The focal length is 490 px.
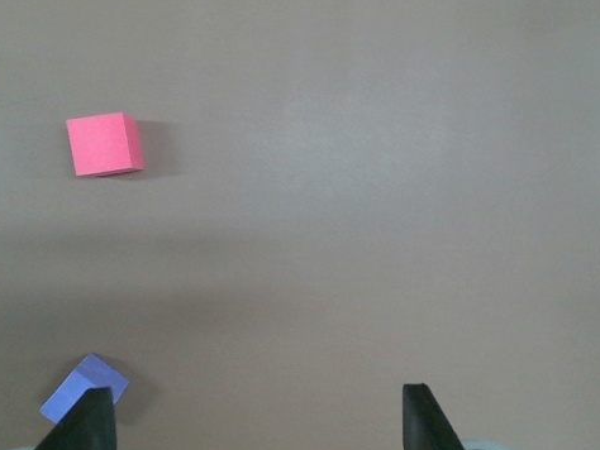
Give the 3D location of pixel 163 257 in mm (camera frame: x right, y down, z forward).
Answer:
(-162, 38, 581)

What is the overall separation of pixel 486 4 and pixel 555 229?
28.9cm

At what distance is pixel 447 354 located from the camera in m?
0.616

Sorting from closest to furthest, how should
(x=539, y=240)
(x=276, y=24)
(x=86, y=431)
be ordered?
1. (x=86, y=431)
2. (x=276, y=24)
3. (x=539, y=240)

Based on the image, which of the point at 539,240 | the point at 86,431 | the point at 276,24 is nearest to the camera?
the point at 86,431

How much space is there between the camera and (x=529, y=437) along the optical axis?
633 millimetres

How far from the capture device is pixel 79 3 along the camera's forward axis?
549mm

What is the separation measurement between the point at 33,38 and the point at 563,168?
0.652 m

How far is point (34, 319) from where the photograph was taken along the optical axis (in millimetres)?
576

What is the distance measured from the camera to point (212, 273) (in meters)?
0.587

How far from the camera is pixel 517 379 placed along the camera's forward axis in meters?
0.625

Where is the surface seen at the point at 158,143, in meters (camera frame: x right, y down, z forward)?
(-0.165, -0.096, 0.569)

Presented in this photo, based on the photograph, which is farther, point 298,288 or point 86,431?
point 298,288

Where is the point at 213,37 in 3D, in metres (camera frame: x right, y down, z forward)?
(-0.101, -0.219, 0.563)

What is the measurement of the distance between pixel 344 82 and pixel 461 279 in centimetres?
28.0

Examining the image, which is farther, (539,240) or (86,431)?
(539,240)

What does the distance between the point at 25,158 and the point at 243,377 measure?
0.365 meters

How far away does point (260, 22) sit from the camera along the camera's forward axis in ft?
1.857

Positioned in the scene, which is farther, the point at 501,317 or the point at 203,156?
the point at 501,317

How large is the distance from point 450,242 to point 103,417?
1.715ft

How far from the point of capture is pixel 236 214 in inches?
22.94

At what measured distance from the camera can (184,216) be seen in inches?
22.79

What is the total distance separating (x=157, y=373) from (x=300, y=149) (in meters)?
0.320
